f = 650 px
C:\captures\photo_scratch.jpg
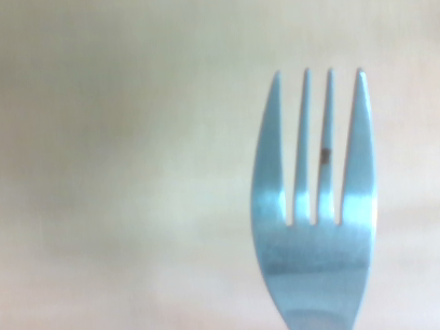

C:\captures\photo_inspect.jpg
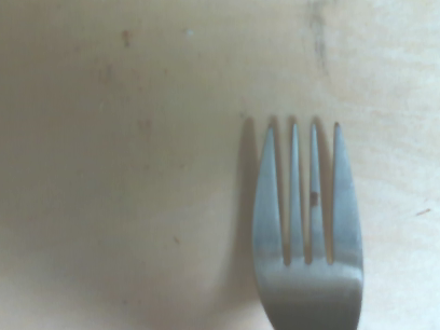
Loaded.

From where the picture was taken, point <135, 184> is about seventeen centimetres away.
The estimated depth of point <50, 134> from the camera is seventeen centimetres.
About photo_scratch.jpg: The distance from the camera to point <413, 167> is twenty-six centimetres.
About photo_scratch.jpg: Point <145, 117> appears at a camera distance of twenty-five centimetres.
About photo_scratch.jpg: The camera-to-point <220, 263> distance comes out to twenty-five centimetres.
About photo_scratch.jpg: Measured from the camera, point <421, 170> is twenty-six centimetres away.
